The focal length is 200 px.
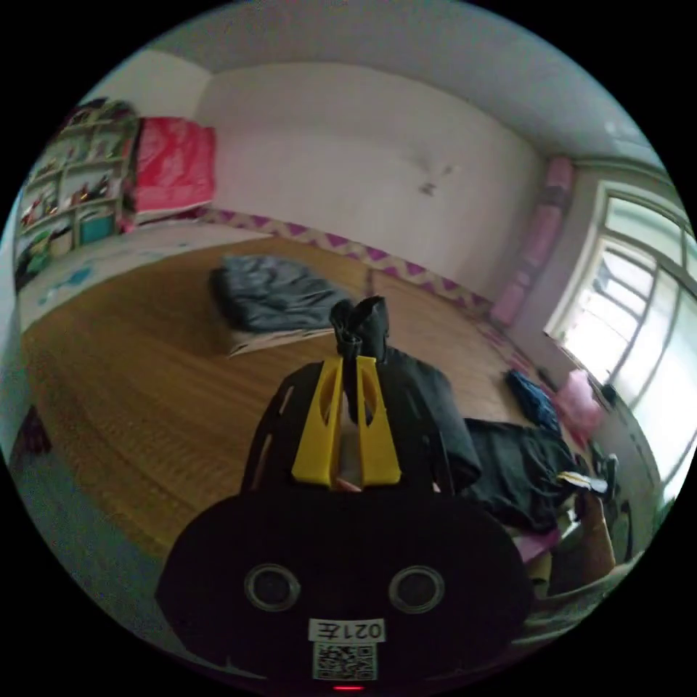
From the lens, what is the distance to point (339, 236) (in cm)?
175.2

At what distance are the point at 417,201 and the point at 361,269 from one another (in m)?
0.89

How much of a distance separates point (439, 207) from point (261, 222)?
171.1 cm

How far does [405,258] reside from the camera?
183.8 centimetres

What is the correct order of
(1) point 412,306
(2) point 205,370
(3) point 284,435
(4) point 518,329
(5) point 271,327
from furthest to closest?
1. (4) point 518,329
2. (1) point 412,306
3. (5) point 271,327
4. (2) point 205,370
5. (3) point 284,435

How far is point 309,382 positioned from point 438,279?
2190 mm

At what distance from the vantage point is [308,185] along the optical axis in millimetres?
1482

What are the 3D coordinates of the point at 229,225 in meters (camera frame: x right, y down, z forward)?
(-1.252, -1.331, 1.652)

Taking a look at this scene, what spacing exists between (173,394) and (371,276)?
4.840ft

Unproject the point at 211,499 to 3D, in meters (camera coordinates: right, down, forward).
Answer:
(-0.177, 0.184, 0.187)

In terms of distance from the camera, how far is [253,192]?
149.5cm

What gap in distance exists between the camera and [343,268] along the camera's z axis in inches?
54.33

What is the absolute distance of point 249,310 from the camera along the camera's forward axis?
38.7 centimetres

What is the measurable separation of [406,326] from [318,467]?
897 mm

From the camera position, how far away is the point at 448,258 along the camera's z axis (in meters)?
1.79

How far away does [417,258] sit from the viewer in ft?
5.98

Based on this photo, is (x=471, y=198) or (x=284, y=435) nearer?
(x=284, y=435)

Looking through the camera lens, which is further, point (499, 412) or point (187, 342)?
point (499, 412)

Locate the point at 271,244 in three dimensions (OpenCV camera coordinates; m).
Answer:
(-0.605, -0.849, 1.385)

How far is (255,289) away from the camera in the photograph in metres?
0.40

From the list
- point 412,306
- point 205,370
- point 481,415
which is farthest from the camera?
point 412,306

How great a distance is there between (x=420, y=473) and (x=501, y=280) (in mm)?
2560

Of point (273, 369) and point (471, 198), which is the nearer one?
point (273, 369)
